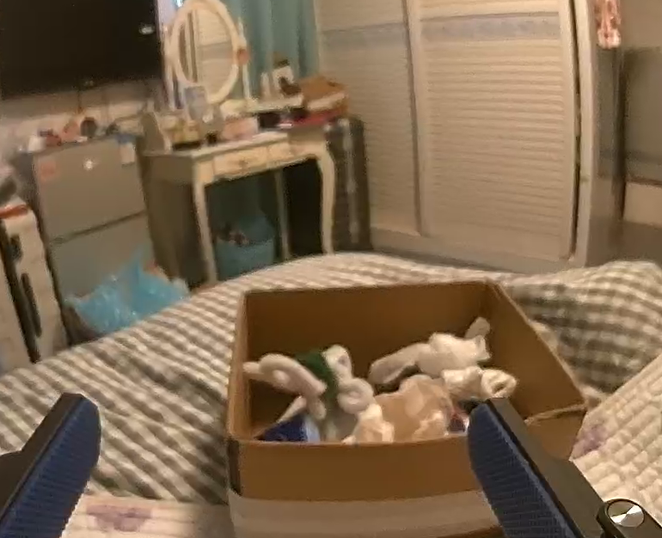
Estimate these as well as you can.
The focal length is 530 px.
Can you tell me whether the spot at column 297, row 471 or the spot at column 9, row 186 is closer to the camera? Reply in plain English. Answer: The spot at column 297, row 471 is nearer the lens.
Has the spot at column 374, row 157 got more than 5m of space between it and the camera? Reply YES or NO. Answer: NO
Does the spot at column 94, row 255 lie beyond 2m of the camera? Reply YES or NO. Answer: NO
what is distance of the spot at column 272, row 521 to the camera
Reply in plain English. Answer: The depth is 0.28m.
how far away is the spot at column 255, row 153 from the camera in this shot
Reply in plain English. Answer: Approximately 2.09m.
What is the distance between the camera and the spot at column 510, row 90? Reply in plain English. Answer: 2.15m from the camera.
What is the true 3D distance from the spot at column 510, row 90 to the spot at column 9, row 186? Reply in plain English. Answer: My estimate is 2.01m.
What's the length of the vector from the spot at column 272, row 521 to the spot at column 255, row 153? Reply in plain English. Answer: About 1.93m apart.
